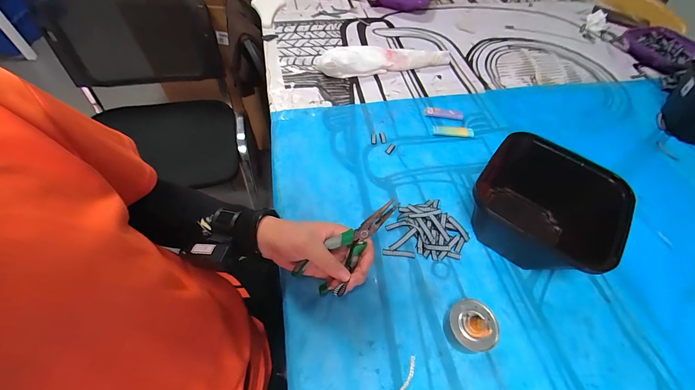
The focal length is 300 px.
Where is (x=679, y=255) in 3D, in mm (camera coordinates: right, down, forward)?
(519, 95, 464)

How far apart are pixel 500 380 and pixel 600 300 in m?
0.198

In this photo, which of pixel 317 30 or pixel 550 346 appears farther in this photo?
pixel 317 30

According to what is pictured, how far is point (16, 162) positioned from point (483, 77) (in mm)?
832

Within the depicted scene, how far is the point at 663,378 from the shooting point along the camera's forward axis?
0.372 m

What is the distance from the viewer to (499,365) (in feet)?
1.210

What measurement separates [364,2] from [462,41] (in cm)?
37.3

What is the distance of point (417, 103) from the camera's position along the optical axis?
65.2 centimetres

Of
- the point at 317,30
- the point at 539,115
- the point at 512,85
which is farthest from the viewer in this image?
the point at 317,30

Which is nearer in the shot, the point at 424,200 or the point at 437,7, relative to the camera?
the point at 424,200

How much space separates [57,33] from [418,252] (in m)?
1.221

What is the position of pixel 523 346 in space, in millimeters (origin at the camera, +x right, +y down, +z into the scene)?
(227, 196, 384)

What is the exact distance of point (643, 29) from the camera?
0.882 m

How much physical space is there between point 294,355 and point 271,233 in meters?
0.152

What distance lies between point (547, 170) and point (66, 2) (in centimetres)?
142.7

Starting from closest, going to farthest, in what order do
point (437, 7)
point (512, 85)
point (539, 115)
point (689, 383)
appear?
1. point (689, 383)
2. point (539, 115)
3. point (512, 85)
4. point (437, 7)

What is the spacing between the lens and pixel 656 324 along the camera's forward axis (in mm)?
408

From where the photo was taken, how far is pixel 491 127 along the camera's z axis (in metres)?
0.638

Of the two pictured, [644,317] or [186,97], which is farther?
[186,97]

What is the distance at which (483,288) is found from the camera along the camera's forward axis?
426 millimetres

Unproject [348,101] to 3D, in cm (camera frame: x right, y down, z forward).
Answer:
(0.2, -20.4, 64.8)

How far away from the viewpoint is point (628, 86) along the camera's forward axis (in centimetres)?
77.0

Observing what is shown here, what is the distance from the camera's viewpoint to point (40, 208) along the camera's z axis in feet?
0.685
